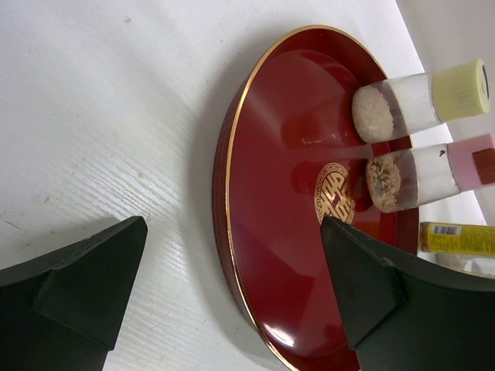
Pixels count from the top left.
Q: How much distance separates the camera from the yellow bottle located at 456,238? Round it.
A: approximately 39 centimetres
Q: How far do I shift left or right to line up with the yellow bottle located at 456,238? Round it.
A: right: 28 centimetres
